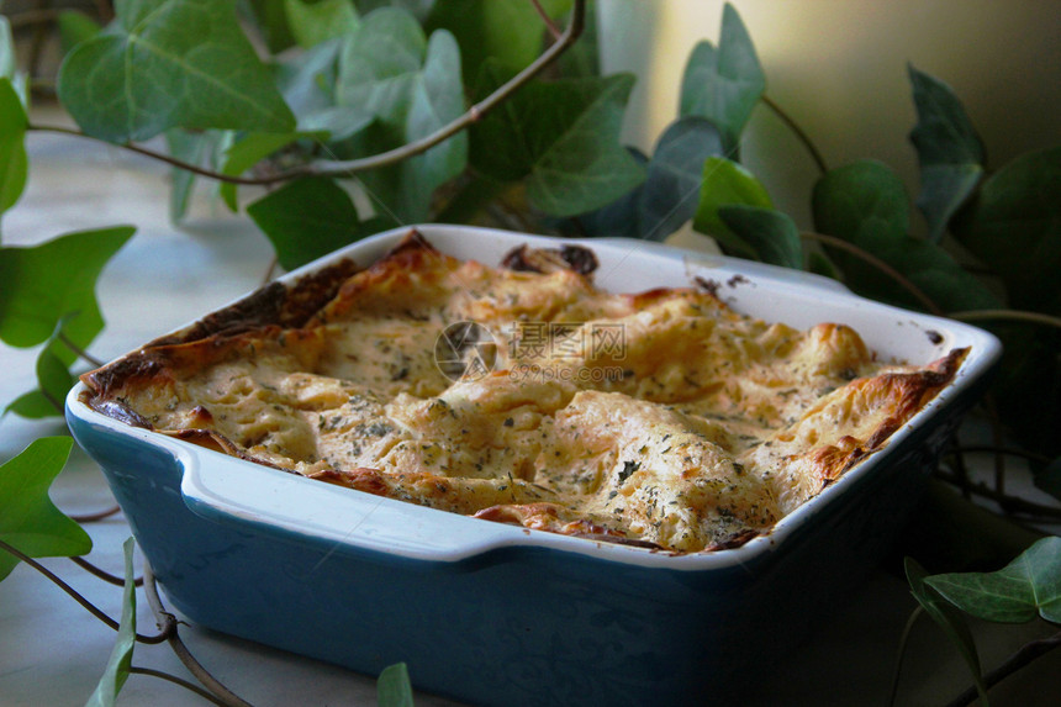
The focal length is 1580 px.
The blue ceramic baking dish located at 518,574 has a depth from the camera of 44.2 cm.
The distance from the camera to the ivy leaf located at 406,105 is 70.2 cm.
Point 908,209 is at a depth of 62.4 cm.
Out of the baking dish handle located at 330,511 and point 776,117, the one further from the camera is point 776,117.
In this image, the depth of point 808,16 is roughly 63.9 cm.
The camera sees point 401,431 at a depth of 53.0 cm.
